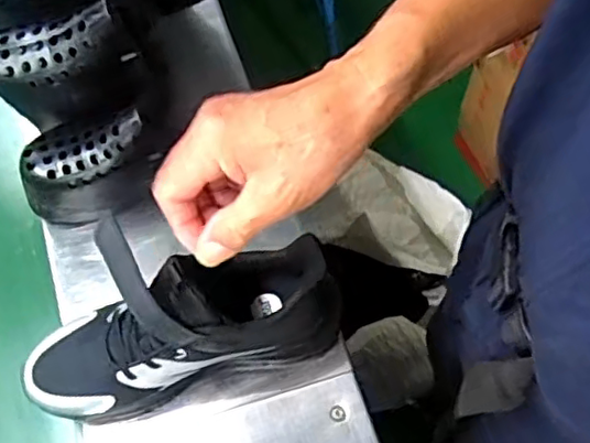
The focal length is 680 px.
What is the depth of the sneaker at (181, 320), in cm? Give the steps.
Edges: (61, 328), (330, 348)
True size across the line of sight ≈ 21.4 cm
Size in the image = sqrt((330 - 61)^2 + (348 - 328)^2) = 270 px
Distance = focal length * true size / size in the image = 680 * 21.4 / 270 = 53.9 cm
